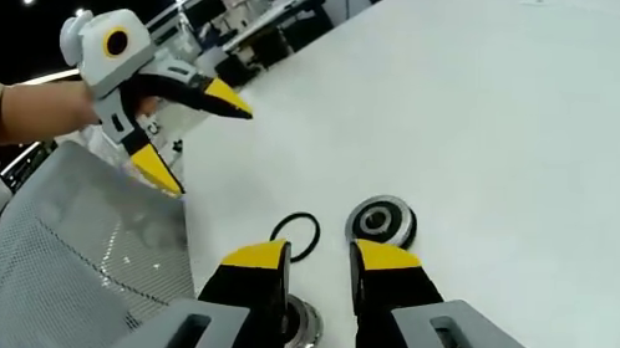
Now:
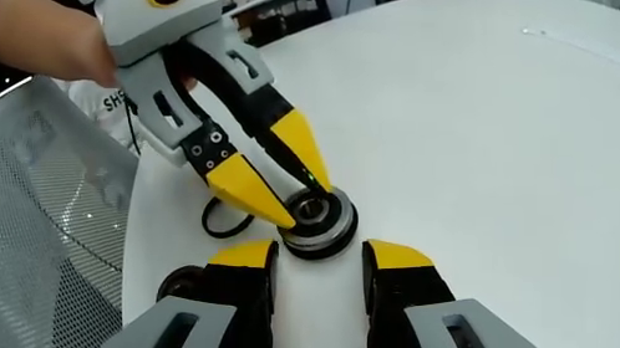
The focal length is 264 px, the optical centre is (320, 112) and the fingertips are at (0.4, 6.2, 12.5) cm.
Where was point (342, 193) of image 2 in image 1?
[403, 199]
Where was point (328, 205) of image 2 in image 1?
[389, 214]
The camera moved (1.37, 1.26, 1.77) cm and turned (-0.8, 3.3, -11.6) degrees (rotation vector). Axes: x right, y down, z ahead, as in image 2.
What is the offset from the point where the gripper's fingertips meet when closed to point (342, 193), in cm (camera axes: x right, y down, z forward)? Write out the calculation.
In image 1: (403, 199)
Lens distortion: too large to triangulate
Depth by eye ≈ 13.9 cm
Right of the camera = (x − centre x) × depth / focal length = (342 − 320) × 13.9 / 264 = 1.2 cm
Down from the camera = (y − centre y) × depth / focal length = (193 − 112) × 13.9 / 264 = 4.3 cm
From the fingertips = (right, down, depth) − fingertips = (1.2, 4.3, 13.9) − (0.4, 6.2, 12.5) = (0.8, -1.9, 1.4) cm
Between the fingers? maybe
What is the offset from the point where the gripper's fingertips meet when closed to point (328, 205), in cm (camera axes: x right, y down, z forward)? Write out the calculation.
In image 1: (389, 214)
Lens distortion: too large to triangulate
Depth by eye ≈ 13.2 cm
Right of the camera ≈ 0.4 cm
Down from the camera ≈ 4.9 cm
From the fingertips = (right, down, depth) − fingertips = (0.4, 4.9, 13.2) − (0.4, 6.2, 12.5) = (0.0, -1.3, 0.7) cm
Between the fingers? maybe
